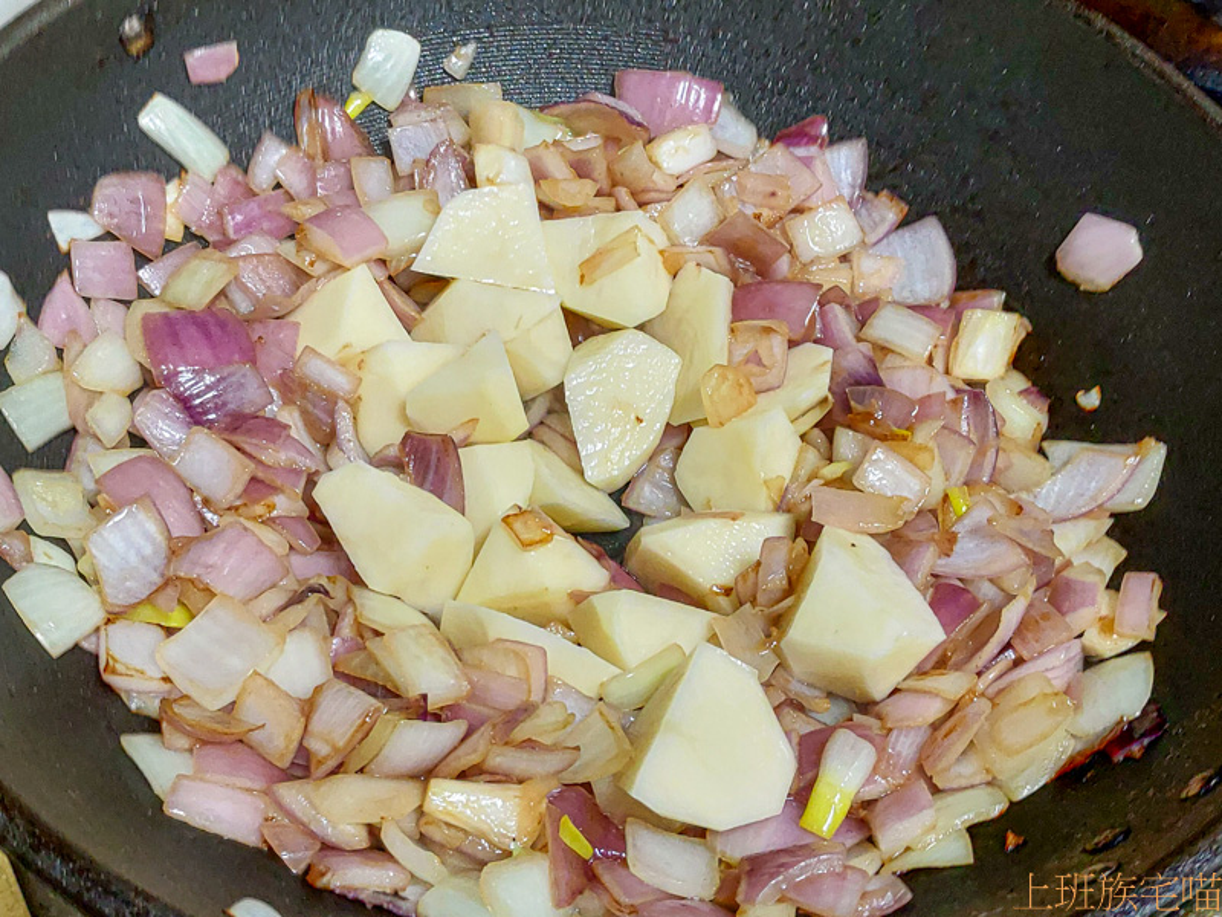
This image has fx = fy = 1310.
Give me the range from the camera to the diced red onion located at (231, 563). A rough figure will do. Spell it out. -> twenty-seven centimetres
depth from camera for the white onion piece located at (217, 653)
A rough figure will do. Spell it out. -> twenty-six centimetres
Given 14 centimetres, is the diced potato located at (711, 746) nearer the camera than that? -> no
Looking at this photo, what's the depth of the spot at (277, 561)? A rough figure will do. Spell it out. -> twenty-eight centimetres
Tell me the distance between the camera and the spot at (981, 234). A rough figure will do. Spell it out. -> thirty-four centimetres
